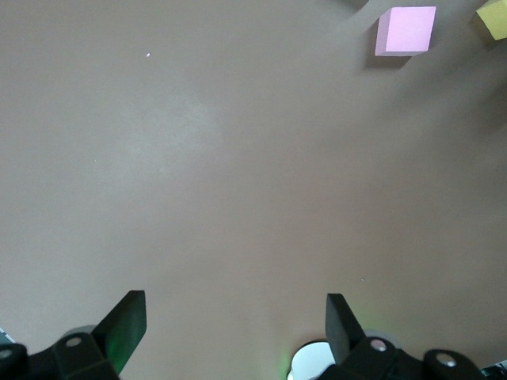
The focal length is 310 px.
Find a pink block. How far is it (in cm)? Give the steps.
Position in the image: (405, 27)
Edges: (378, 31), (431, 31)
Size in the image = 431 − 378 = 53 px
Real size ≈ 7.6 cm
Depth = focal length × real size / size in the image = 310 × 7.6 / 53 = 44.5 cm
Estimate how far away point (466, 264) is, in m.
0.627
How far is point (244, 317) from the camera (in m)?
0.711
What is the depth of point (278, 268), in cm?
66.4
